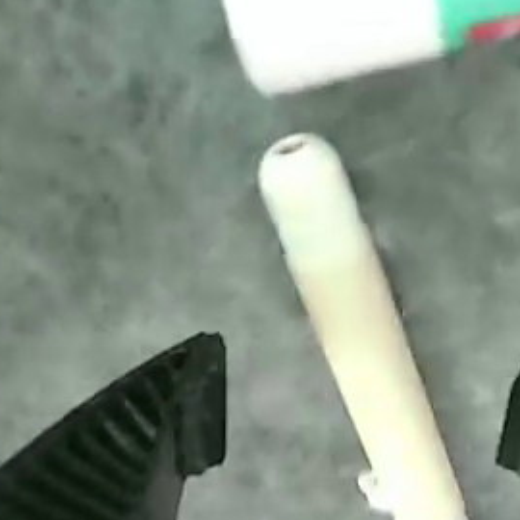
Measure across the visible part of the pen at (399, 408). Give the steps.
Actual size: about 1.2 cm
Opposite edges: (354, 424), (428, 398)
Size in the image = sqrt((428 - 354)^2 + (424 - 398)^2) = 78 px
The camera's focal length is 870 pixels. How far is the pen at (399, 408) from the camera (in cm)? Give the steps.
Depth = focal length * actual size / size in the image = 870 * 1.2 / 78 = 13.4 cm
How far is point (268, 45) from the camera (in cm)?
9.1
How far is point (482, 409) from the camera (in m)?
0.141
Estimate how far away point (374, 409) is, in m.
0.134
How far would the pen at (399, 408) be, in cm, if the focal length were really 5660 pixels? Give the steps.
Depth = focal length * actual size / size in the image = 5660 * 1.2 / 78 = 87.1 cm
